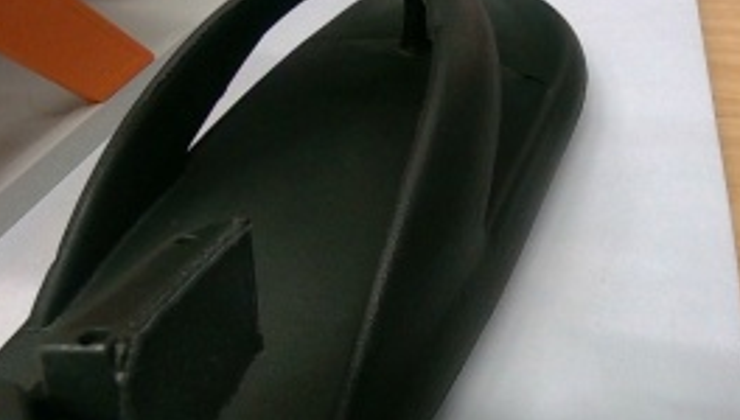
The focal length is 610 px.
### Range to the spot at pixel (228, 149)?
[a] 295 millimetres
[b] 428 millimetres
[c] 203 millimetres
[c] 203 millimetres

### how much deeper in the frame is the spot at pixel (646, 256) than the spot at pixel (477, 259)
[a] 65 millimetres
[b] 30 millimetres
[b] 30 millimetres

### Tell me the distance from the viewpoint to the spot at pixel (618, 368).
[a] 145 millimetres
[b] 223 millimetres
[a] 145 millimetres

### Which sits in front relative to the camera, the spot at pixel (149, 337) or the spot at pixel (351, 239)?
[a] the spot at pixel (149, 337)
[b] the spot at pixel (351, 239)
[a] the spot at pixel (149, 337)

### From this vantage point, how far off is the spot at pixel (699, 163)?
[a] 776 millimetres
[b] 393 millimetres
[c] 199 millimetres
[c] 199 millimetres

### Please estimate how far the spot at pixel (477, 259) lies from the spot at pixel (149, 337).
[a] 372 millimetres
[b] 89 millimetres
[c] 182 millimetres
[b] 89 millimetres

